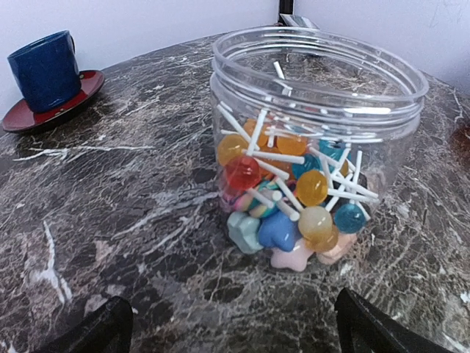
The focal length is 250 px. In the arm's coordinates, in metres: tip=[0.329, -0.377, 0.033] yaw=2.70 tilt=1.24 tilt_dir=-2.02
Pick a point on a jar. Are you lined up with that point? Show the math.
Jar: at (313, 170)
Going straight down, the gripper lands at: (234, 323)
Gap right in the picture ~ 0.033 m
Gap up in the picture ~ 0.042 m
Picture right, in the arm's axes = (cos(yaw), sin(yaw)) = (cos(2.70), sin(2.70)) = (-0.904, 0.427)
Picture up, in the arm's axes = (-sin(yaw), cos(yaw)) = (-0.427, -0.904)
Move = gap right * picture right + gap up * picture up = 0.033 * (-0.904, 0.427) + 0.042 * (-0.427, -0.904) = (-0.048, -0.024) m
New position = tip + move = (0.329, -0.377) + (-0.048, -0.024) = (0.281, -0.401) m
Length of the move = sqrt((-0.048)**2 + (-0.024)**2) = 0.054 m
Lined up (within 0.02 m)? 0.054 >= 0.02, so no
